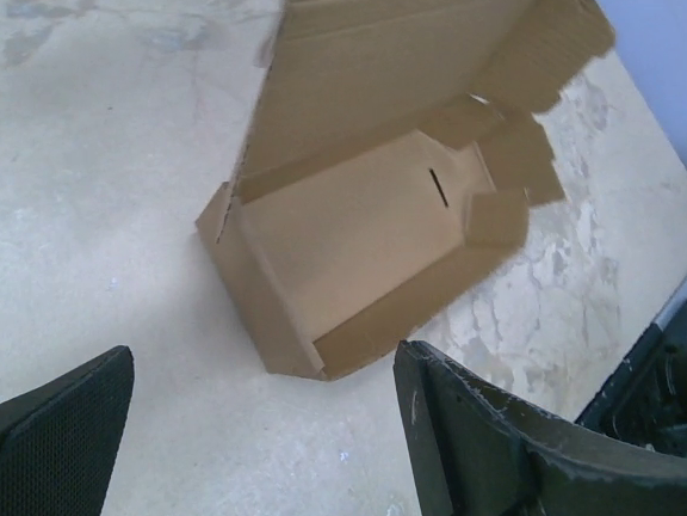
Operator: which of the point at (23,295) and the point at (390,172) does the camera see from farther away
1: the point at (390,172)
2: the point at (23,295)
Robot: 1: the point at (390,172)
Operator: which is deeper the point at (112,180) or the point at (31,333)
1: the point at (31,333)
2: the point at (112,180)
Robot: 2: the point at (112,180)
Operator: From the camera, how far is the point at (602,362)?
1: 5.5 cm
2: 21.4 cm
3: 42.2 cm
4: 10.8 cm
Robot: 3: 42.2 cm
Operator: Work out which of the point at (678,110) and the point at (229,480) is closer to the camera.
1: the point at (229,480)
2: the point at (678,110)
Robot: 1: the point at (229,480)
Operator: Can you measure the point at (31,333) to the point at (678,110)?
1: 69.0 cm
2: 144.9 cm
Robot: 1: 69.0 cm
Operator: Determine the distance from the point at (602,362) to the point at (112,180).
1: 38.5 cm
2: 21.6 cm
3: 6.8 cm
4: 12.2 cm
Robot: 1: 38.5 cm
